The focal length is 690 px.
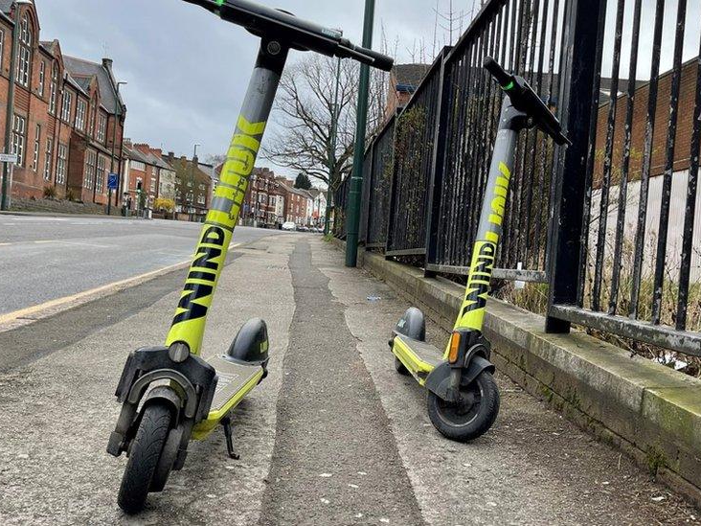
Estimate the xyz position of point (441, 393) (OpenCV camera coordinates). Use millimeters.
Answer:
(350, 500, 2649)

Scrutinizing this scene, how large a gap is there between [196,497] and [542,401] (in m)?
1.85

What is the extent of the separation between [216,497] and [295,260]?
11.6m

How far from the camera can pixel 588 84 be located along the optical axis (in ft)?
11.4

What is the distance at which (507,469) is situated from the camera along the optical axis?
2.47 m

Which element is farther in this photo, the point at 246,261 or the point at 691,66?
the point at 691,66

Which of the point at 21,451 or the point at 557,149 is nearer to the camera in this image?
the point at 21,451

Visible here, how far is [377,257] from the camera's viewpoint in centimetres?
1049

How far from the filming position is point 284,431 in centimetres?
272

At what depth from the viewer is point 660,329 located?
8.32 feet

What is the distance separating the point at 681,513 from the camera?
2127mm

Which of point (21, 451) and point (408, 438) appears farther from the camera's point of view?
point (408, 438)

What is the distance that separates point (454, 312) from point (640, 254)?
6.87 feet

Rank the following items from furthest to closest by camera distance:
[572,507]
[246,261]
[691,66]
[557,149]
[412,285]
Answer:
[691,66]
[246,261]
[412,285]
[557,149]
[572,507]

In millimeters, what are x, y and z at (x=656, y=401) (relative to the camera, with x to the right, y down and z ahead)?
(995, 452, 2279)

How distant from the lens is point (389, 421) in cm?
298

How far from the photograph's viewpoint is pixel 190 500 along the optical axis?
198 cm

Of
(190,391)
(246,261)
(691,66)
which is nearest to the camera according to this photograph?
(190,391)

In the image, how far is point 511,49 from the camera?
15.7ft

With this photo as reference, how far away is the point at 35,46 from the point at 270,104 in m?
51.7

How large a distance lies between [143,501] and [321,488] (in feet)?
1.95

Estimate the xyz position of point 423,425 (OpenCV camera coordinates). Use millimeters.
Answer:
(310, 692, 2929)

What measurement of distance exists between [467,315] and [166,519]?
141cm
